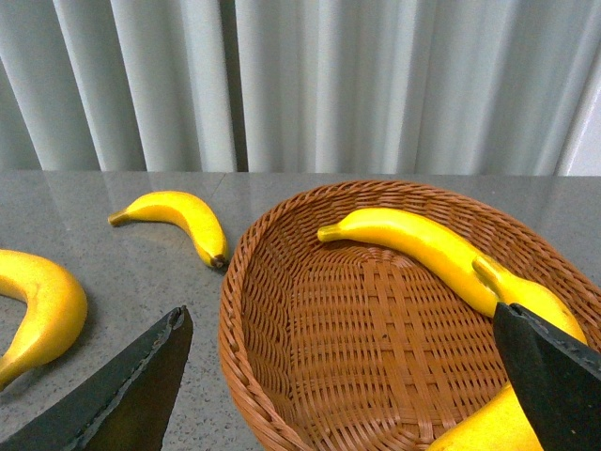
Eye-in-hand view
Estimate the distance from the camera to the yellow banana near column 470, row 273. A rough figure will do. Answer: 30 centimetres
